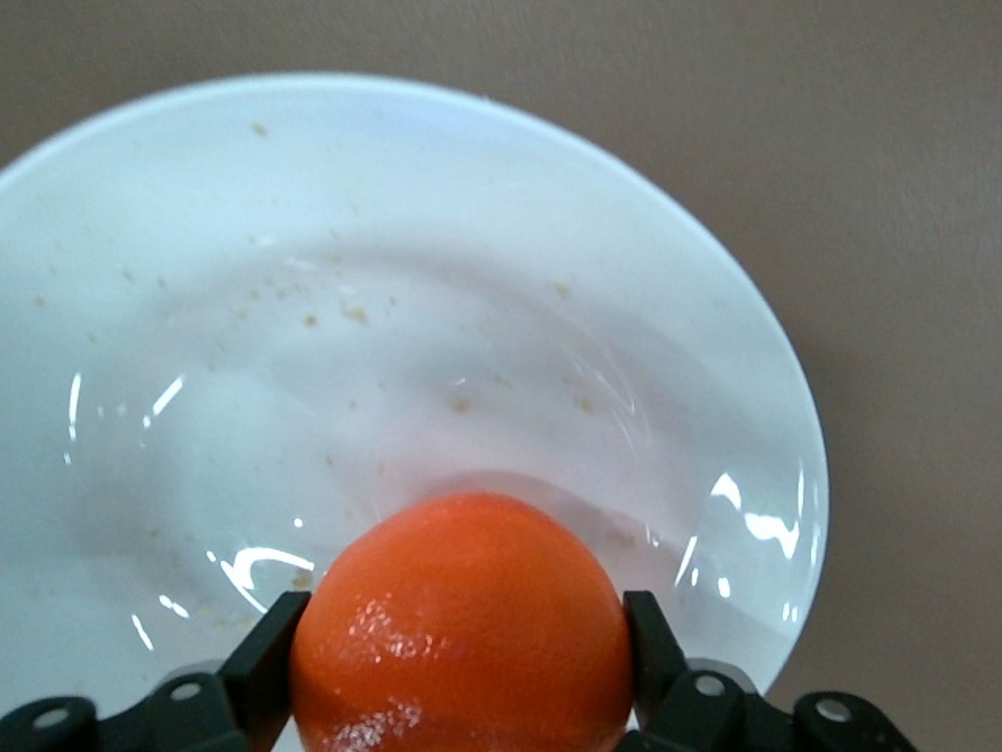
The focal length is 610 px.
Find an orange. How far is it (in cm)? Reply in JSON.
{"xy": [464, 627], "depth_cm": 11.4}
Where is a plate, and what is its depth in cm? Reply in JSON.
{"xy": [307, 304], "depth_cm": 16.1}
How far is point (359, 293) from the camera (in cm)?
16.1
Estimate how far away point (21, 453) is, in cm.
16.3
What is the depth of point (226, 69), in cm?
14.0
